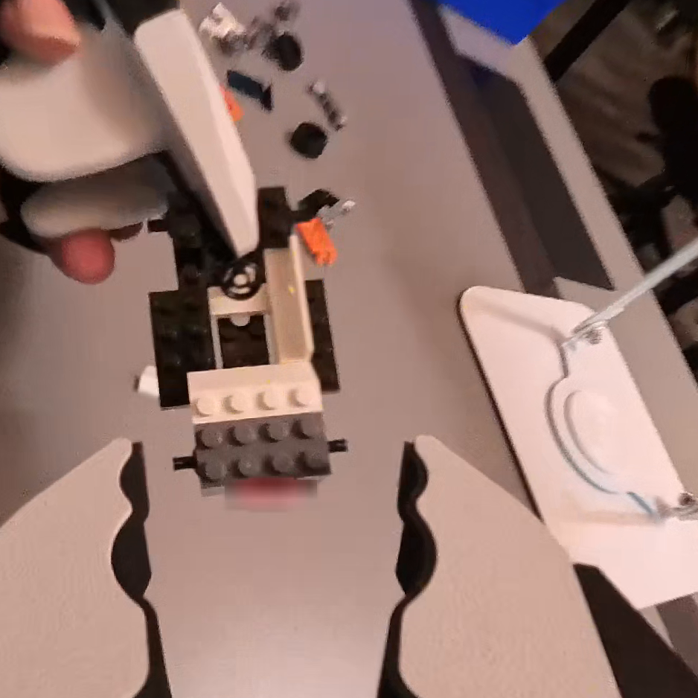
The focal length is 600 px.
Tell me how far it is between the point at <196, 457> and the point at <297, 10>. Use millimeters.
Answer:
around 432 millimeters
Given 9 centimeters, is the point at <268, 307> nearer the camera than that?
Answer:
no
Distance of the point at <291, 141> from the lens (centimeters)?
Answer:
around 41.5 centimeters
